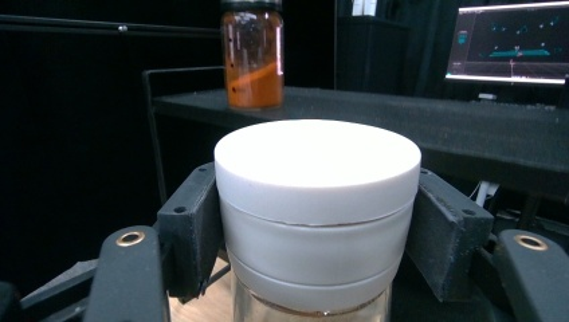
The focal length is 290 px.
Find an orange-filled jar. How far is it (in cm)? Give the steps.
Pixel: (252, 55)
Edge pixels: (224, 54), (282, 54)
Size in pixels = 282 - 224 = 58 px
True size ≈ 4.6 cm
Depth = focal length × true size / size in pixels = 290 × 4.6 / 58 = 23.0 cm
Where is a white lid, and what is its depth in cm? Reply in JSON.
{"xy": [317, 207], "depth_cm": 6.1}
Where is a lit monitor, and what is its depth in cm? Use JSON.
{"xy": [513, 43], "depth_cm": 130.7}
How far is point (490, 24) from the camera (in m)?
1.337
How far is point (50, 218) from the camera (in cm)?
87.1
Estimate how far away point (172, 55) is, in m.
1.077
